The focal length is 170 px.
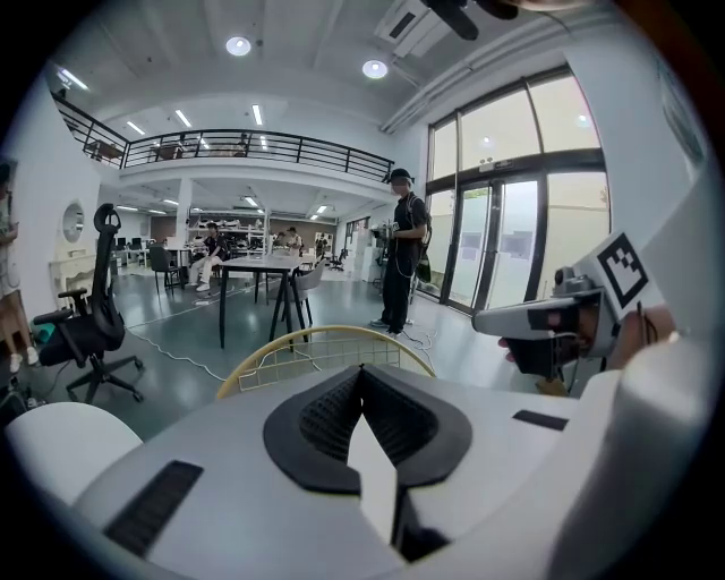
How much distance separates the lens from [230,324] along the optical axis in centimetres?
155.1

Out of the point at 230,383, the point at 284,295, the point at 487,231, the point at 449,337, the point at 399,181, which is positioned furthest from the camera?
the point at 487,231

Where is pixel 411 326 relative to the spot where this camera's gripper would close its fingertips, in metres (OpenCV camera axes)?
(0.656, 0.478, 2.011)

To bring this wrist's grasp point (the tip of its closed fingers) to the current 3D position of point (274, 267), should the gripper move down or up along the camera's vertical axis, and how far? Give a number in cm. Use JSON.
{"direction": "up", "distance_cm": 18.5}

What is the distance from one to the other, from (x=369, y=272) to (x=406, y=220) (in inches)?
117.46

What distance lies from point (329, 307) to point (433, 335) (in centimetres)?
148.8

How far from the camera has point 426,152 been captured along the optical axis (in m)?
3.354

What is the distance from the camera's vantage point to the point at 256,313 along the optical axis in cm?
194.3

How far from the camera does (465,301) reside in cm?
285.1

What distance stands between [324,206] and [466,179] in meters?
4.089

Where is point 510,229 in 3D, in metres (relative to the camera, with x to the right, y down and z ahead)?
(2.332, -0.878, 2.084)

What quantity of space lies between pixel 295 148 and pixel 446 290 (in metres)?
4.646

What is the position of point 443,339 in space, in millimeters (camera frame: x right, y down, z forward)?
(978, 631, 1846)

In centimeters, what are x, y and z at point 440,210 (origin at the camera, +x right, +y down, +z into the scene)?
(173.4, -164.7, 334.6)

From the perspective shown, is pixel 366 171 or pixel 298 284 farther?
pixel 366 171

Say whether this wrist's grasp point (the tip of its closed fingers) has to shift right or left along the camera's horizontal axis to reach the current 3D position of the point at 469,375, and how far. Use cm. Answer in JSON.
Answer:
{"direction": "right", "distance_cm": 92.8}

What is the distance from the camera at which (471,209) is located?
2662 mm

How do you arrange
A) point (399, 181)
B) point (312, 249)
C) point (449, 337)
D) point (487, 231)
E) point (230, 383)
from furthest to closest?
1. point (312, 249)
2. point (487, 231)
3. point (449, 337)
4. point (399, 181)
5. point (230, 383)

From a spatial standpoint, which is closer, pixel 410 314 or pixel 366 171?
pixel 410 314

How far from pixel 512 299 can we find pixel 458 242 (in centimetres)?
142.9

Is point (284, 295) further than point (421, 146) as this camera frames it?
No

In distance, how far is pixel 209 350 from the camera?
1.088 m

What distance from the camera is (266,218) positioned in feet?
11.035

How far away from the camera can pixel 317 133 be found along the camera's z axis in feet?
11.151

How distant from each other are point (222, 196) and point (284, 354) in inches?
229.39

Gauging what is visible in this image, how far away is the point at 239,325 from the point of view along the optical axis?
62.10 inches

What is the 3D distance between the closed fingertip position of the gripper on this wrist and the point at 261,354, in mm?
267
